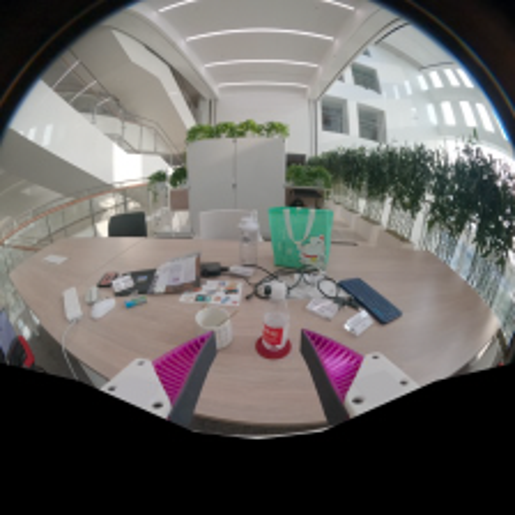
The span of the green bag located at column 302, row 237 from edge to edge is 240 mm.
